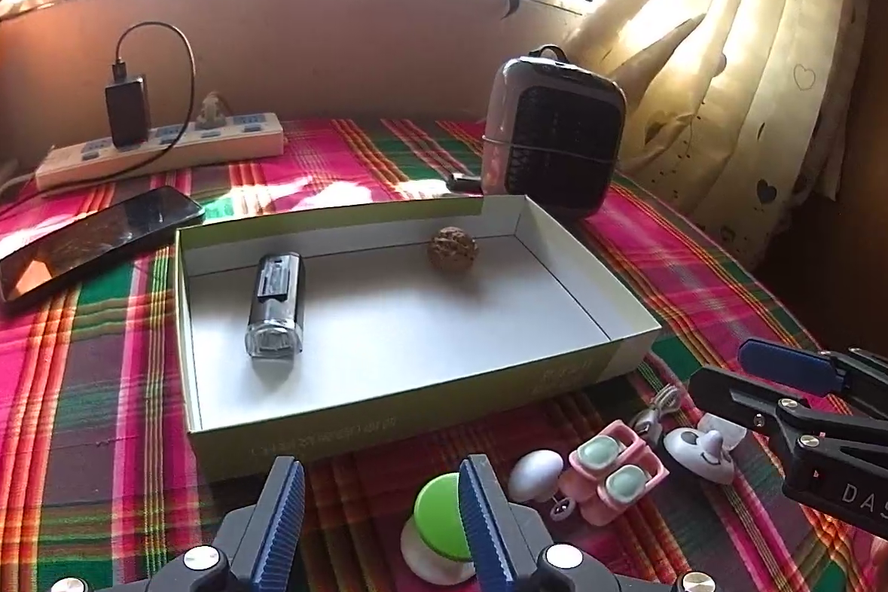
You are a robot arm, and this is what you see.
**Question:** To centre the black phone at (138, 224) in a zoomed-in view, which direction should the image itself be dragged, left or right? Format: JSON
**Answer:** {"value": "right"}

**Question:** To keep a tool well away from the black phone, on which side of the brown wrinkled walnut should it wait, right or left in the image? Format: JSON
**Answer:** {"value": "right"}

